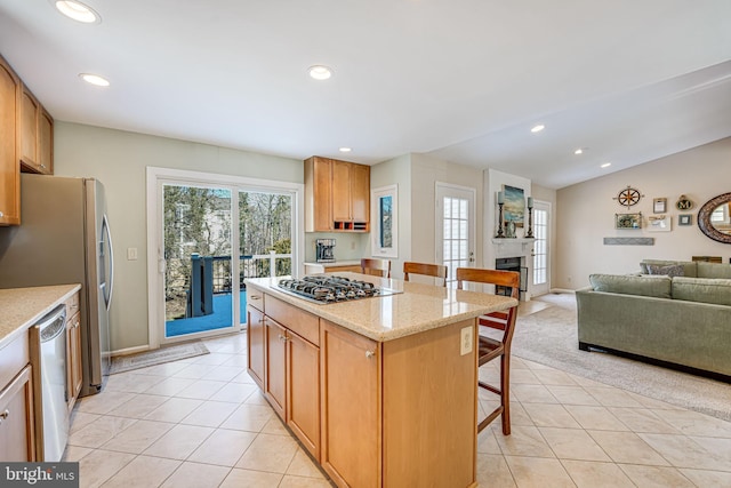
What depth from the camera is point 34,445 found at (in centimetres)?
144

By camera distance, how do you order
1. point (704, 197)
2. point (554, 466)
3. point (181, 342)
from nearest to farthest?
point (554, 466), point (181, 342), point (704, 197)

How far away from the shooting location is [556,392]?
2.55 metres

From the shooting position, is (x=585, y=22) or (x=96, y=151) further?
(x=96, y=151)

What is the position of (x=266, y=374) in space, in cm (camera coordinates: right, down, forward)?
(-70, 92, 224)

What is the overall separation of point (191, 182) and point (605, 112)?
4.93 meters

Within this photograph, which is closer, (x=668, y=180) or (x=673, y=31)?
(x=673, y=31)

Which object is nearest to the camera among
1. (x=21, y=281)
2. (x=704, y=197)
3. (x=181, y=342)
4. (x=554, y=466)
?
(x=554, y=466)

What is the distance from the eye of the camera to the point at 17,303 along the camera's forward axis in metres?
1.77

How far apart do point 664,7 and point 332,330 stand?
8.05ft

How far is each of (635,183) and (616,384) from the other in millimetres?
5647

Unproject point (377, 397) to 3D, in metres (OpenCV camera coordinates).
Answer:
(0.05, 0.58, 1.20)

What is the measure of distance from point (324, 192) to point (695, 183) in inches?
270

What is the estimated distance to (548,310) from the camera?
17.6 ft

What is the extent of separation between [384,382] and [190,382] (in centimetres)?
229

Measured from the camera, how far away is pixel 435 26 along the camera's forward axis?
175 centimetres

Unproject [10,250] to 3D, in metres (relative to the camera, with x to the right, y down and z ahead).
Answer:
(-2.46, 0.05, 2.19)

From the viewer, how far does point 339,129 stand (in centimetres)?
329

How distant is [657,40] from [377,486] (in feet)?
9.74

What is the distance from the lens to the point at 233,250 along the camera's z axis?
3.97 m

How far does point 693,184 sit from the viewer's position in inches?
231

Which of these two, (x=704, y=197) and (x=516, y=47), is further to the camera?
(x=704, y=197)

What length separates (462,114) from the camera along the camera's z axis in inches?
117
